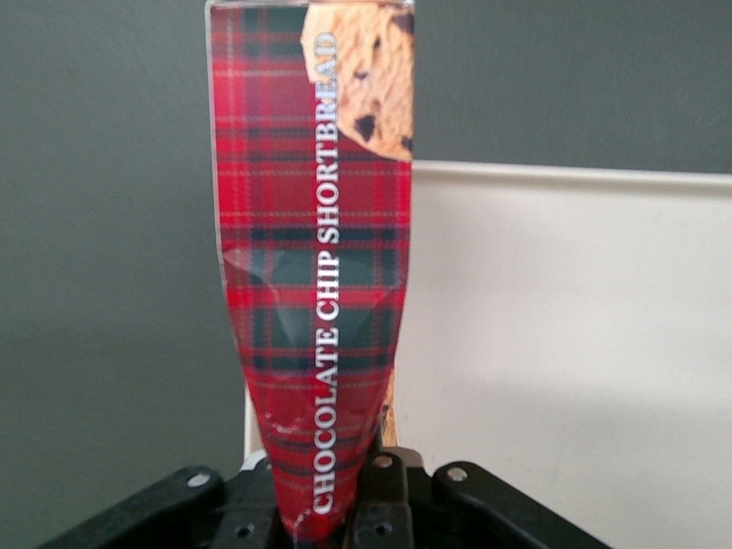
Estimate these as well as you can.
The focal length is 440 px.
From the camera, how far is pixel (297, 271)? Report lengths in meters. That's 0.077 meters.
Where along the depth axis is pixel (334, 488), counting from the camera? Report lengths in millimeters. 85 millimeters.
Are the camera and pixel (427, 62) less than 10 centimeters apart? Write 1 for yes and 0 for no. 0
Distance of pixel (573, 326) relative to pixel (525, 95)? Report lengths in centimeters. Looks like 10.9 centimeters.
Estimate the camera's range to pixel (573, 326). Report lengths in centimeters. Looks like 20.7 centimeters.
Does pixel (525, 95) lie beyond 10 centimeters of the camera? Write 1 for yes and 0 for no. 1
